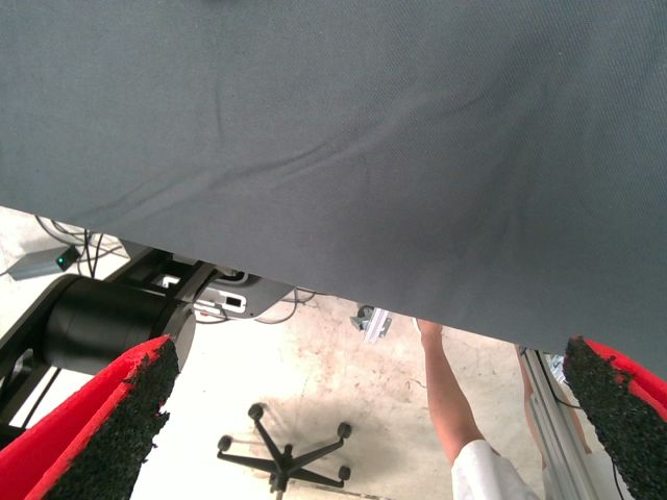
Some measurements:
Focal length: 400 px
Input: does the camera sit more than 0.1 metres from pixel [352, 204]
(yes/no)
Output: yes
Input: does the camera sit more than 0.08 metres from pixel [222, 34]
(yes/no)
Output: yes
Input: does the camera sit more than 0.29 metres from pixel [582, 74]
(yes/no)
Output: no
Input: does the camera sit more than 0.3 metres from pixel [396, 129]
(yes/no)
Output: no
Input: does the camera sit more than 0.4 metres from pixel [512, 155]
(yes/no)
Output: no
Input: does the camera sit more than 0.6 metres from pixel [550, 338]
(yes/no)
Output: no
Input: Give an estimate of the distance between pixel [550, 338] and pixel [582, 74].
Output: approx. 0.163 metres
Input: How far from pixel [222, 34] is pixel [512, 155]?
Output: approx. 0.147 metres
